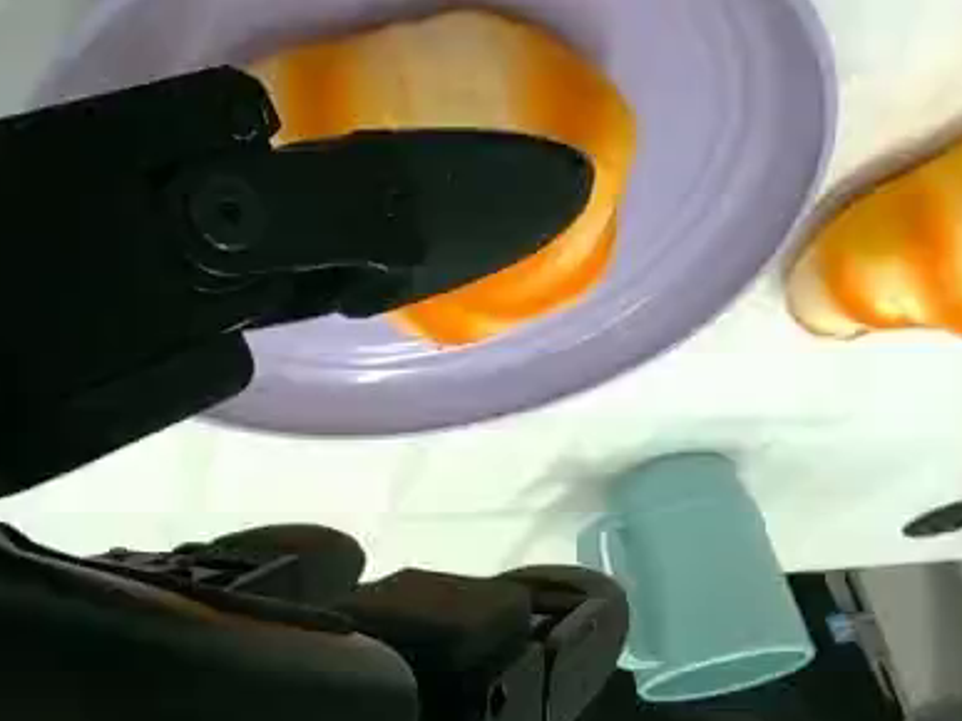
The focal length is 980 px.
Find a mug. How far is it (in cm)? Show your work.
Pixel: (682, 538)
Opposite edges: (641, 467), (732, 690)
Apparent size = √((732 - 641)² + (690 - 467)²) = 241 px
Physical size ≈ 11.3 cm
Distance = focal length · physical size / apparent size = 980 · 11.3 / 241 = 46.0 cm
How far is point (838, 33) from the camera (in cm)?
23.4
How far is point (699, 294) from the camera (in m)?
0.284
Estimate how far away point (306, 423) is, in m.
0.309
